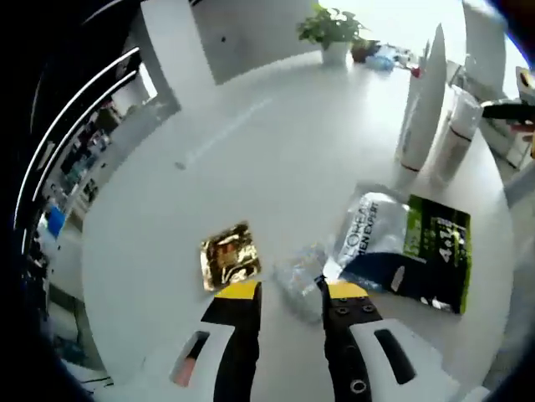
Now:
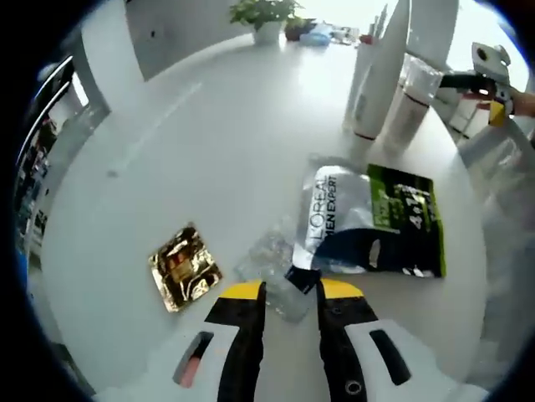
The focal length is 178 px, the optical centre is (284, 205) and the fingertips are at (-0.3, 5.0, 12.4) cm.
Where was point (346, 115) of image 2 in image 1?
[398, 143]
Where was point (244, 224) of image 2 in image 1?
[290, 232]
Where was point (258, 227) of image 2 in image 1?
[304, 237]
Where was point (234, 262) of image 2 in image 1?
[274, 261]
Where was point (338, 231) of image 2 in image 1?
[368, 252]
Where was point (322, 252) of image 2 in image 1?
[350, 268]
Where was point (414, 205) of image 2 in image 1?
[446, 238]
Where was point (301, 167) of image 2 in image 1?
[349, 191]
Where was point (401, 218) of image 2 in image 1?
[431, 249]
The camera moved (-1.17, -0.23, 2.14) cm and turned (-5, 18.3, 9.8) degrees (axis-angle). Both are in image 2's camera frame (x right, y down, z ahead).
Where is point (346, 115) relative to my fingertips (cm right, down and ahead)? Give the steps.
Same point in image 1: (398, 143)
Lens distortion: too large to triangulate
Depth by eye ≈ 19.5 cm
Right of the camera ≈ 7.9 cm
Down from the camera ≈ -11.5 cm
From the fingertips = (right, down, depth) - fingertips = (7.9, -11.5, 19.5) - (-0.3, 5.0, 12.4) = (8.2, -16.5, 7.1) cm
If I closed now, would that point be between the fingertips? no
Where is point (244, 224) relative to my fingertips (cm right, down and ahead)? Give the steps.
Same point in image 1: (290, 232)
Lens distortion: small
Without the rotation = (290, 232) rotated by (5, -18.3, -9.8) degrees = (236, 220)
Shift in x = 236 - 244 = -8 px, too small to triangulate
Depth by eye ≈ 14.6 cm
Right of the camera = (x - centre x) × depth / focal length = (244 - 284) × 14.6 / 178 = -3.3 cm
Down from the camera = (y - centre y) × depth / focal length = (224 - 205) × 14.6 / 178 = 1.6 cm
From the fingertips = (right, down, depth) - fingertips = (-3.3, 1.6, 14.6) - (-0.3, 5.0, 12.4) = (-3.0, -3.4, 2.2) cm
If I closed now, would that point be between the fingertips? no
